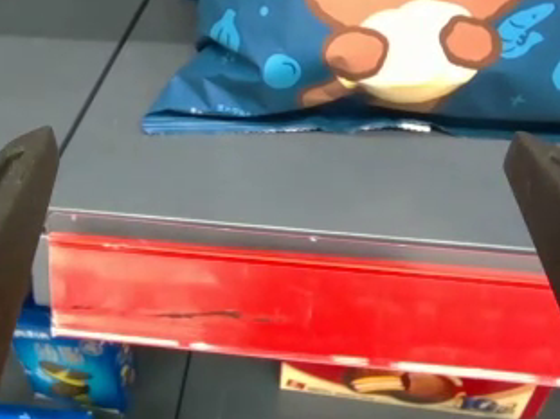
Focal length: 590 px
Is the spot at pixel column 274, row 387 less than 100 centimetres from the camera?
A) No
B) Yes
B)
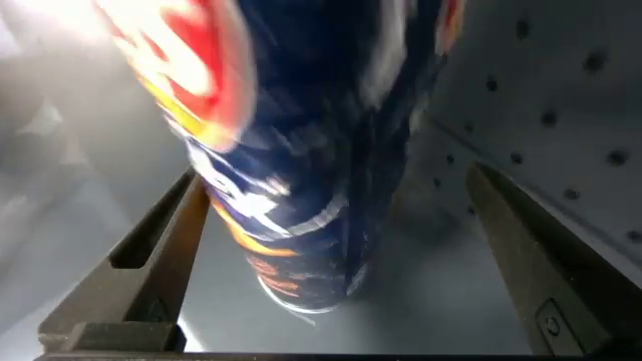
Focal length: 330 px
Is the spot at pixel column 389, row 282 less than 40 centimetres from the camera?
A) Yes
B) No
A)
